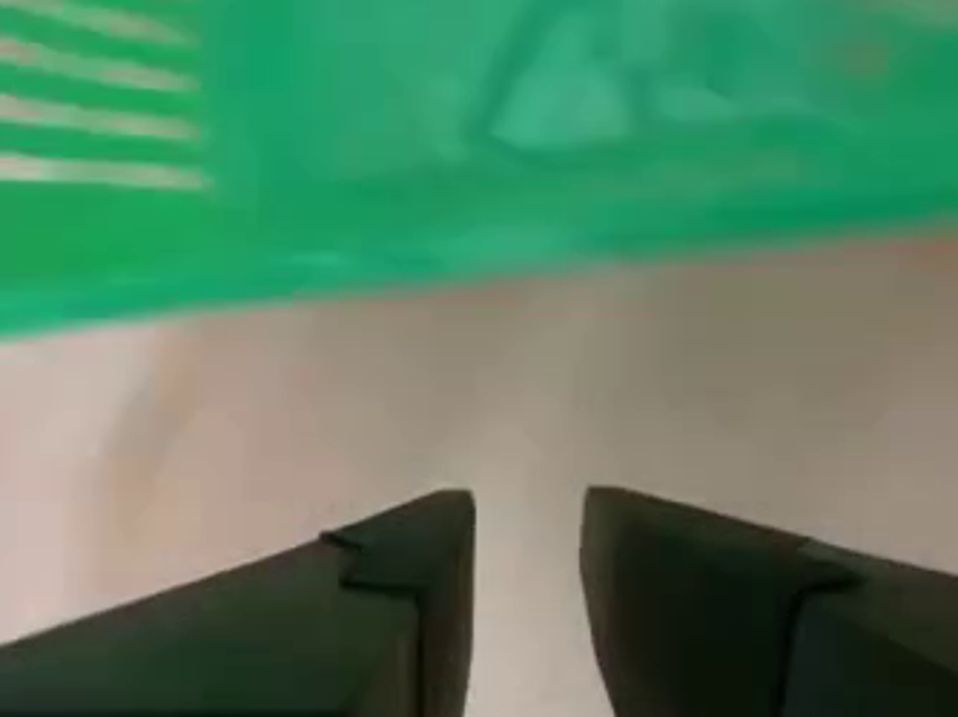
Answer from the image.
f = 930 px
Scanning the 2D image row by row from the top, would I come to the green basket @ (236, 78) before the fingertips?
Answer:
yes
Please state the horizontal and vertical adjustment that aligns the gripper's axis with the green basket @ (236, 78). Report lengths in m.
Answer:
left by 0.044 m, then up by 0.050 m
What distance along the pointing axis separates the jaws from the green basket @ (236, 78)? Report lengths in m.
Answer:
0.064 m
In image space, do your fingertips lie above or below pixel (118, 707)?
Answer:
above
